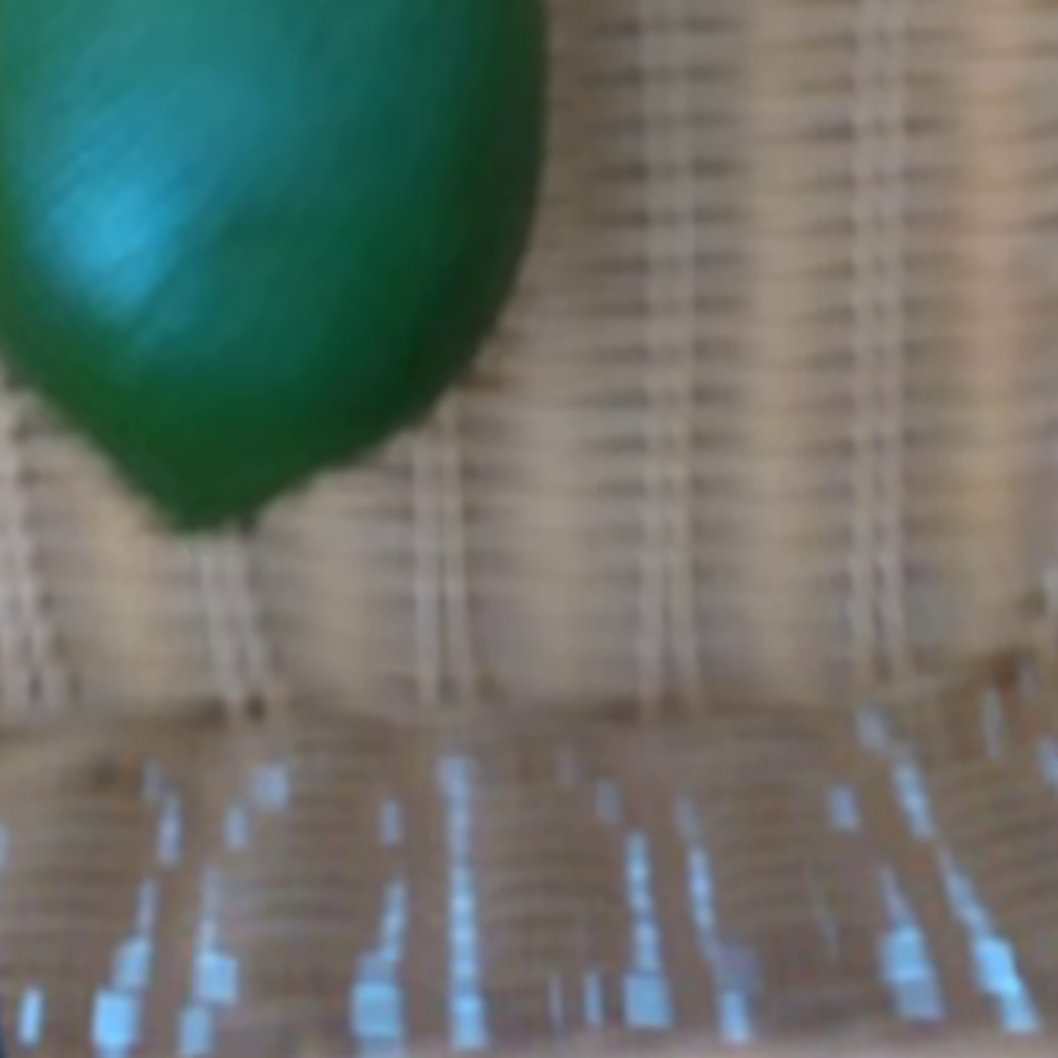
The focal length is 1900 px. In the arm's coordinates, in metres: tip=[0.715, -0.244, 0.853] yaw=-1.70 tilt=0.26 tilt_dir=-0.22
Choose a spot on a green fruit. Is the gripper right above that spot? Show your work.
Green fruit: pixel (235, 30)
Spot straight below the gripper: (608, 630)
Offset right in the image ≈ -0.036 m
Offset up in the image ≈ 0.067 m
Image right, in the arm's axes = (cos(yaw), sin(yaw)) = (cos(-1.70), sin(-1.70)) = (-0.129, -0.992)
Image up, in the arm's axes = (-sin(yaw), cos(yaw)) = (0.992, -0.129)
Move = offset right * image right + offset up * image up = -0.036 * (-0.129, -0.992) + 0.067 * (0.992, -0.129) = (0.071, 0.027) m
New position = tip + move = (0.715, -0.244) + (0.071, 0.027) = (0.786, -0.217) m
Length of the move = sqrt(0.071^2 + 0.027^2) = 0.076 m
Lined up (within 0.02 m)? 0.076 >= 0.02, so no
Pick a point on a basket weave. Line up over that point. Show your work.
Basket weave: pixel (993, 538)
Spot straight below the gripper: (608, 630)
Offset right in the image ≈ 0.049 m
Offset up in the image ≈ 0.011 m
Image right, in the arm's axes = (cos(yaw), sin(yaw)) = (cos(-1.70), sin(-1.70)) = (-0.129, -0.992)
Image up, in the arm's axes = (-sin(yaw), cos(yaw)) = (0.992, -0.129)
Move = offset right * image right + offset up * image up = 0.049 * (-0.129, -0.992) + 0.011 * (0.992, -0.129) = (0.005, -0.050) m
New position = tip + move = (0.715, -0.244) + (0.005, -0.050) = (0.720, -0.294) m
Length of the move = sqrt(0.005^2 + (-0.050)^2) = 0.050 m
Lined up before moving (within 0.02 m)? 0.050 >= 0.02, so no
